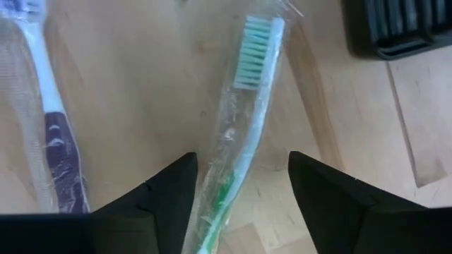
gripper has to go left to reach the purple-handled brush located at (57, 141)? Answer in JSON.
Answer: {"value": true}
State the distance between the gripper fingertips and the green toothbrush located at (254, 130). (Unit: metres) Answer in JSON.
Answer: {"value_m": 0.019}
